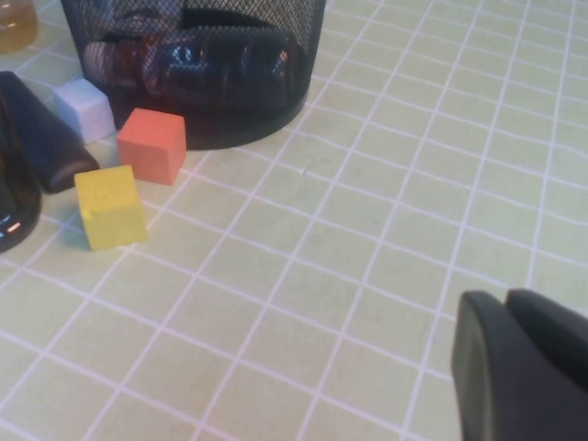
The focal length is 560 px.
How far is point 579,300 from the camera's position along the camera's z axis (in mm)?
360

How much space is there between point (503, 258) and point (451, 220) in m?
0.044

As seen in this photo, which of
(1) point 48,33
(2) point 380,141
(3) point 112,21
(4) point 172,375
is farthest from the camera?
(1) point 48,33

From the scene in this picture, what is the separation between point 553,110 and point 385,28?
0.602ft

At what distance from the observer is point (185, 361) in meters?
0.314

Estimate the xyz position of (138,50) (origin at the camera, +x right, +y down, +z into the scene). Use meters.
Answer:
(-0.112, -0.132, 0.408)

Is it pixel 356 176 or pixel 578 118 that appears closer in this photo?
pixel 356 176

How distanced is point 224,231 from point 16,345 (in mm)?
141

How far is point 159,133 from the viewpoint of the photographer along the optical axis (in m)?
0.389

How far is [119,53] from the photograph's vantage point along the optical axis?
0.411 m

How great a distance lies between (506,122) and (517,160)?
0.048 m

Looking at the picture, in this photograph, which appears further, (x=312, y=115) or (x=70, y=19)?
(x=312, y=115)

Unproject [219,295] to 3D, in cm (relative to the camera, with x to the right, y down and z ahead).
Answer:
(-4.5, 3.9, 34.5)

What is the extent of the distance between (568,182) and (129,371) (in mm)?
348

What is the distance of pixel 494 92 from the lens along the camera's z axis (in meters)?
0.508

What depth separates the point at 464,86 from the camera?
510 mm

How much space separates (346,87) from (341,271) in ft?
0.677

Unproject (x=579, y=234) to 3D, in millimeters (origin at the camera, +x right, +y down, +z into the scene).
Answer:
(203, 2, 399)

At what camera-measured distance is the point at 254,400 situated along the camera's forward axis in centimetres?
30.2

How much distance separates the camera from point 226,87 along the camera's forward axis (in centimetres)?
41.5

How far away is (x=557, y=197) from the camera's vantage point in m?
0.422

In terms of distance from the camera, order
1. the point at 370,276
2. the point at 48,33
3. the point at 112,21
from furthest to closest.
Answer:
the point at 48,33, the point at 112,21, the point at 370,276

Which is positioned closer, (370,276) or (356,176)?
(370,276)
